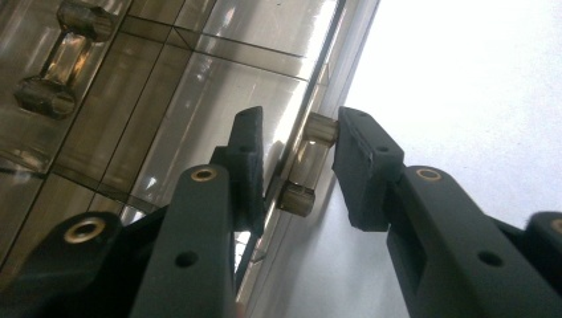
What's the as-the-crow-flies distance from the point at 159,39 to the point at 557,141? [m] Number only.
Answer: 0.167
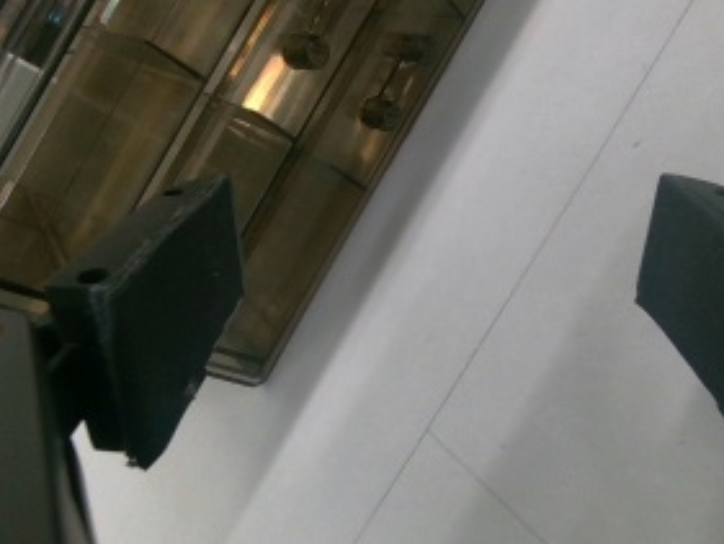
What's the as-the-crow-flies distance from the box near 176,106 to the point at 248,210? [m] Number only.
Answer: 0.037
